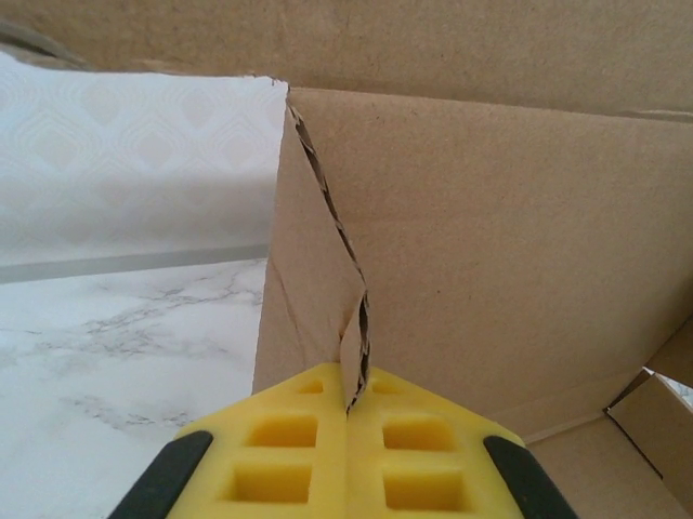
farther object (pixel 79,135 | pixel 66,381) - pixel 79,135
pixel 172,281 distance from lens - 33.8 centimetres
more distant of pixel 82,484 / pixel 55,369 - pixel 55,369
